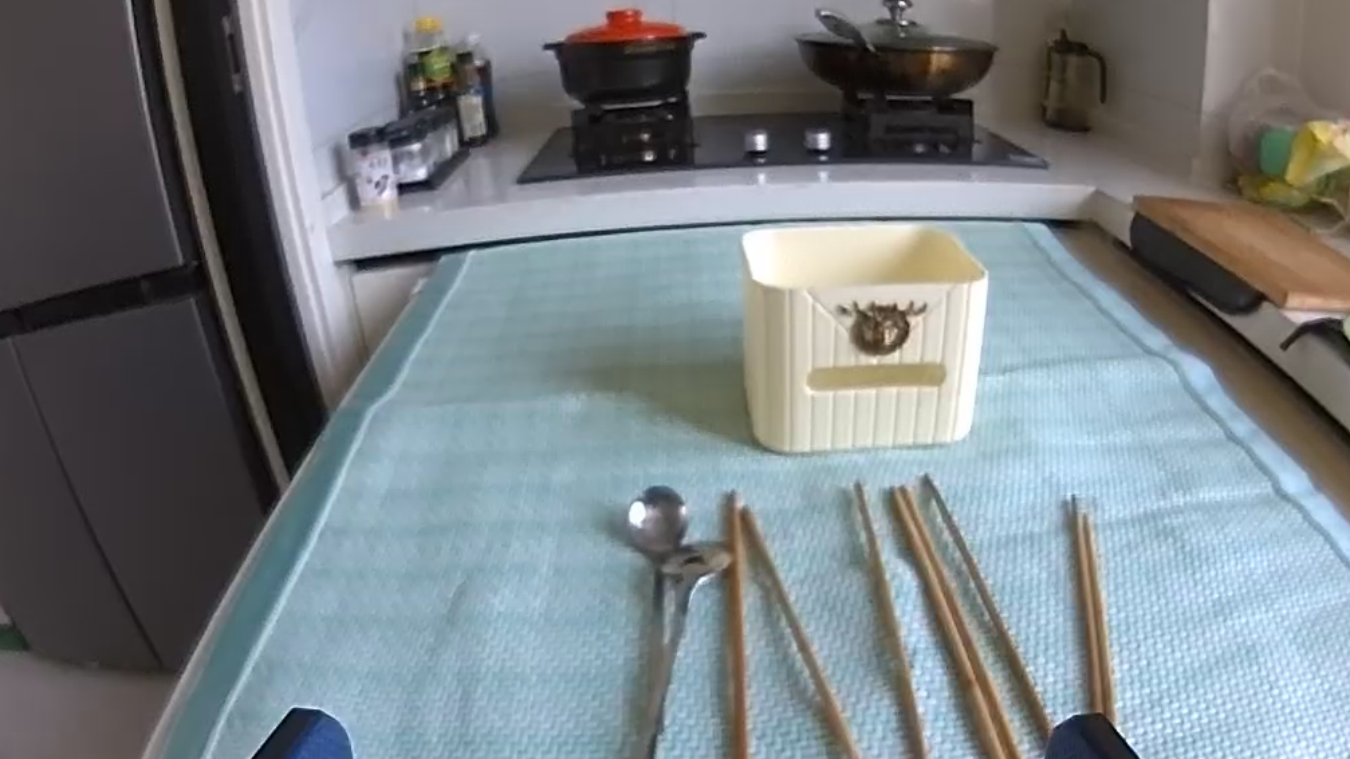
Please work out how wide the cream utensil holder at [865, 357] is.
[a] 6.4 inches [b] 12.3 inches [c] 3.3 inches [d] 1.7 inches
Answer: a
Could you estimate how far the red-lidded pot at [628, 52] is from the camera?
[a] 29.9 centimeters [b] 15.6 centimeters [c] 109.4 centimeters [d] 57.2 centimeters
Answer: c
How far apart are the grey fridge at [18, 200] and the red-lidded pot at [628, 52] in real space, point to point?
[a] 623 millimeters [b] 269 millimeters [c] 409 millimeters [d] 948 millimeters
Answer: d
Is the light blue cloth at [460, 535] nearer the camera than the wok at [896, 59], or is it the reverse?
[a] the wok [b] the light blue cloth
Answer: b
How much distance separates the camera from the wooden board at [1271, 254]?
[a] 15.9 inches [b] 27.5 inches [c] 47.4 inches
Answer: b
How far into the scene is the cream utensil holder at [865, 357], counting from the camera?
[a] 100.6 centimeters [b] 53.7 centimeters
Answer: b
